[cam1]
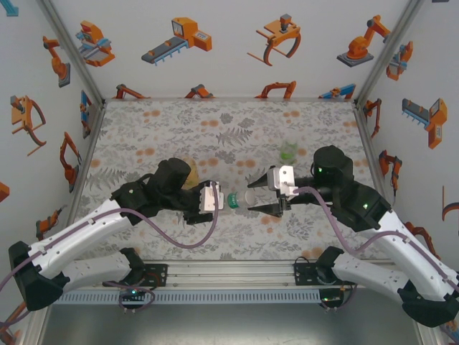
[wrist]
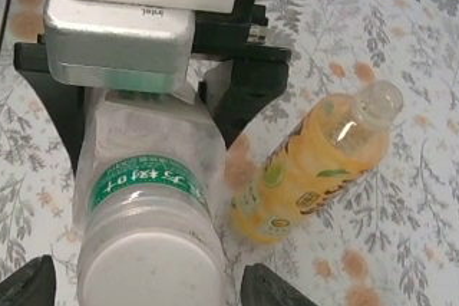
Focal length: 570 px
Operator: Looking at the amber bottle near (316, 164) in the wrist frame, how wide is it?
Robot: 2.2in
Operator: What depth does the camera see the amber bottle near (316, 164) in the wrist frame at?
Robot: 16.1in
